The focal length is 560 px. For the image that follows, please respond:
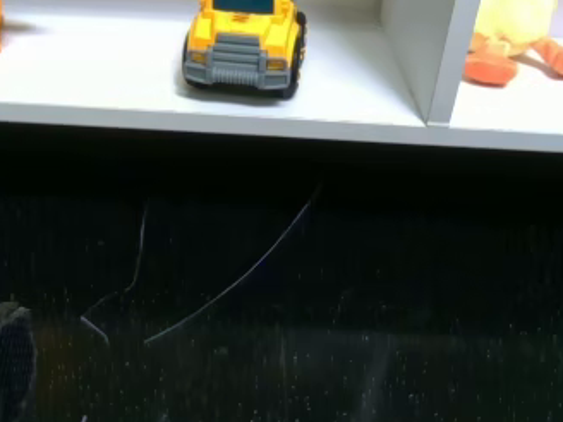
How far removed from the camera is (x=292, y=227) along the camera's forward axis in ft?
1.190

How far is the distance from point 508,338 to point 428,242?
80 millimetres

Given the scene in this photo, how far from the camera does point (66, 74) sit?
12.55 inches

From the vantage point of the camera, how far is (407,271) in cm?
33.8

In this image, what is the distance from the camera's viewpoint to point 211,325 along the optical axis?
0.293m

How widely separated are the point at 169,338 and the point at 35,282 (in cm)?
8.7

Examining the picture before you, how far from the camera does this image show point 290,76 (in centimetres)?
28.9

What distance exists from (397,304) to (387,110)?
0.109m

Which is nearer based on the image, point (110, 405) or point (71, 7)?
point (110, 405)

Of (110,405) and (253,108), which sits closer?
(110,405)

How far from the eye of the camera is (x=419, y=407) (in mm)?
265

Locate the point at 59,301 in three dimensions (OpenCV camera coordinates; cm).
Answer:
(-11.9, 4.8, 29.9)

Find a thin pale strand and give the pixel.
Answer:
(244, 277)

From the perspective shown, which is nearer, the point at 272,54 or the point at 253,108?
the point at 272,54

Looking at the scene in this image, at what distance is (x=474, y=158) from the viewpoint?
0.433 meters

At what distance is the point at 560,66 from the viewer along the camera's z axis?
35.8cm

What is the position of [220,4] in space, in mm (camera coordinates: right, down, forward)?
(-32, -108, 284)

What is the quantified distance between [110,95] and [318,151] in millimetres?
175
